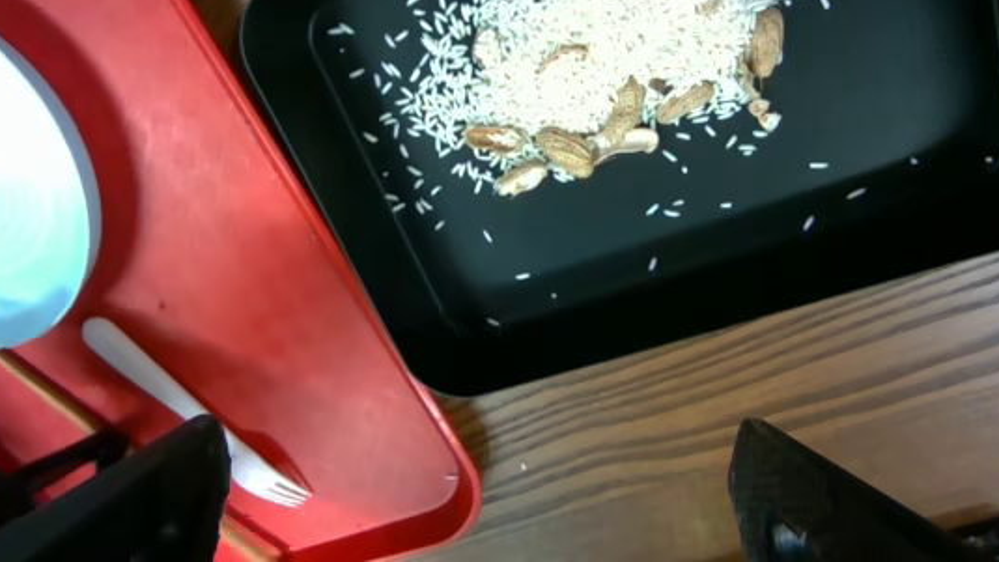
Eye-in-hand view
Relative to the gripper, where exactly is the black tray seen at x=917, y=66: left/right, above/below, ahead/behind (cm)?
Right 16.6 cm; up 3.1 cm; forward 16.2 cm

Camera view: the fork left or right of the gripper?
Left

Still short of the fork after the jaws advance 8 cm straight ahead? Yes or no?
Yes

